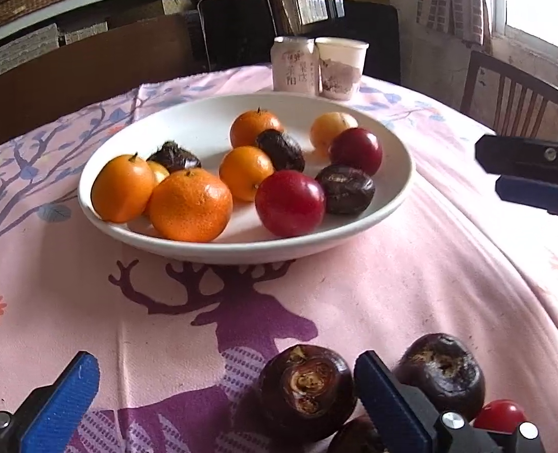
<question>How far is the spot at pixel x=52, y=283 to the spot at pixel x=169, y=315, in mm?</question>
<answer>91 millimeters</answer>
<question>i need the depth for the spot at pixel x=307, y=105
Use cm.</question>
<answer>32.0 centimeters</answer>
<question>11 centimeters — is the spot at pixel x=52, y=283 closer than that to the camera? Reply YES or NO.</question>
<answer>NO</answer>
